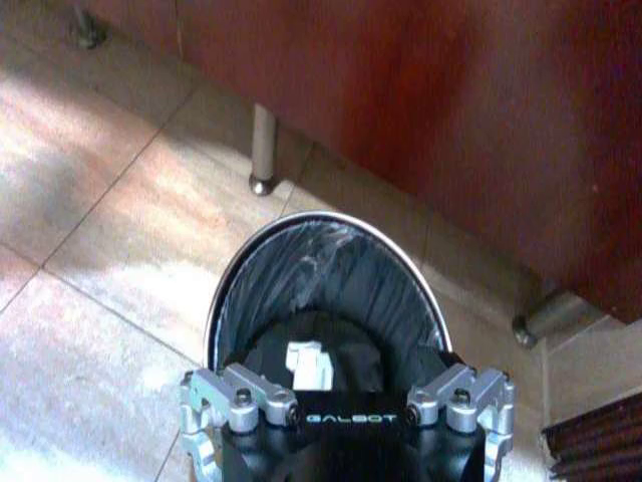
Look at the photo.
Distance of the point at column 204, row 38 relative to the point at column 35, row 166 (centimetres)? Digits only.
40.8
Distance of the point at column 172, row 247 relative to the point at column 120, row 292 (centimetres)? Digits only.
10.2
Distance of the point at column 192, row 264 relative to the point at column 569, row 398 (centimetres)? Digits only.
72.5
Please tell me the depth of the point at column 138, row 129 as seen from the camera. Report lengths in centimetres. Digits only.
70.2
